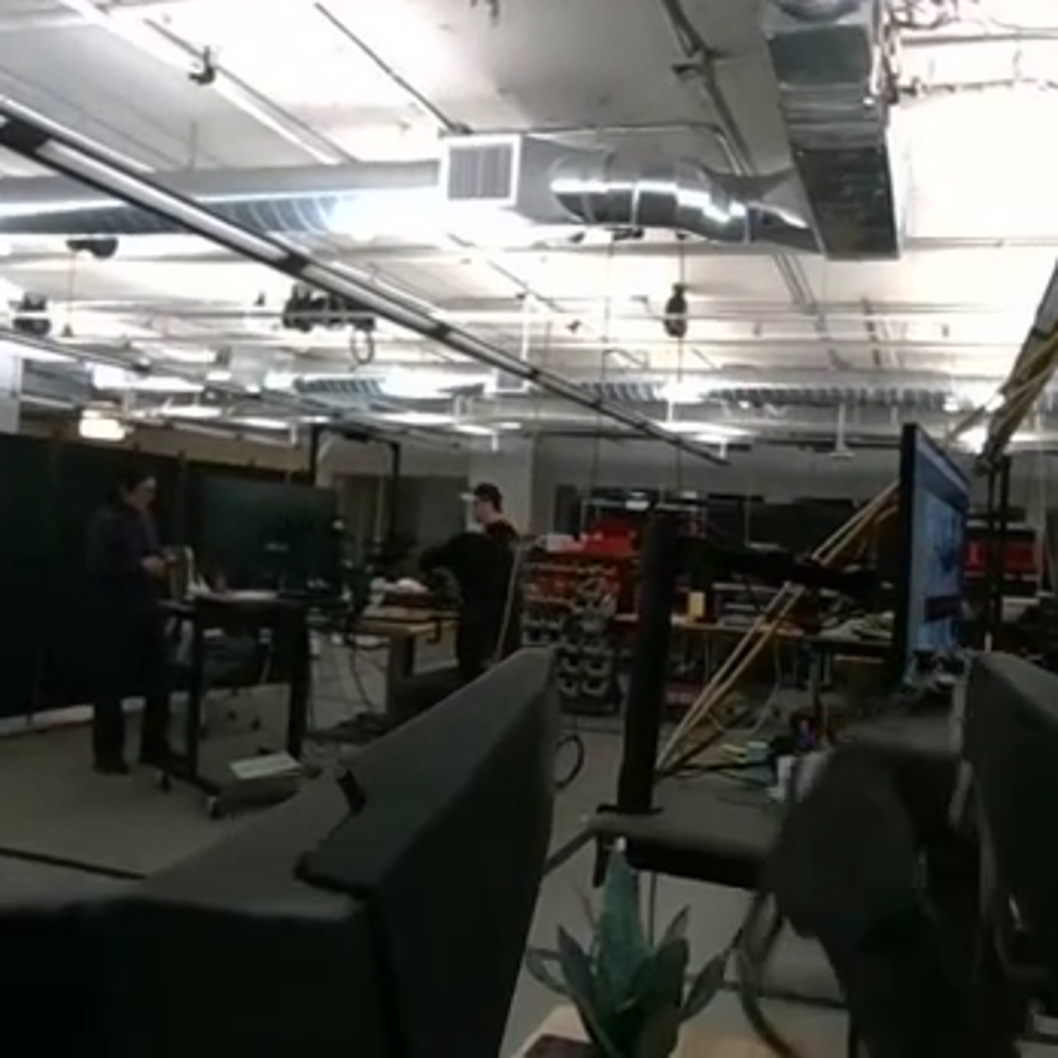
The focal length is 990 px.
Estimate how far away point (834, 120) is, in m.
2.912
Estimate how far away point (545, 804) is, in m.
0.097
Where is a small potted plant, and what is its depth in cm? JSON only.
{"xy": [624, 980], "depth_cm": 75.9}
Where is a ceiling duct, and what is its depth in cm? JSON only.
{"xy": [828, 10], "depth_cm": 251.7}
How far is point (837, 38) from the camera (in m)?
2.559
